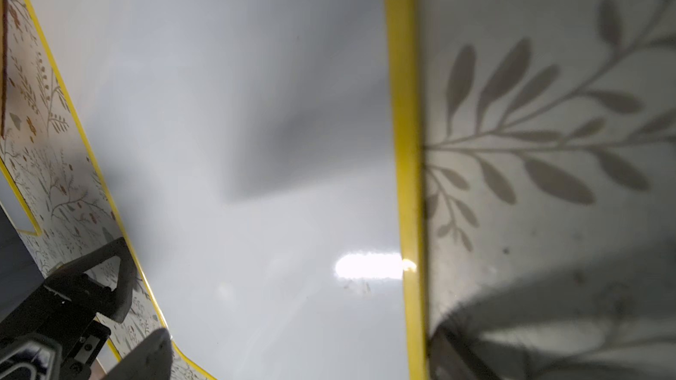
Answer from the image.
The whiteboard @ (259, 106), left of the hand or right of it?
Left.
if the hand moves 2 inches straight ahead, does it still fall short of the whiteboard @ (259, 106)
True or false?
False.
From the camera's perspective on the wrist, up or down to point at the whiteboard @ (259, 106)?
Up.
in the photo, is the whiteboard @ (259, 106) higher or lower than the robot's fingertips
Higher.
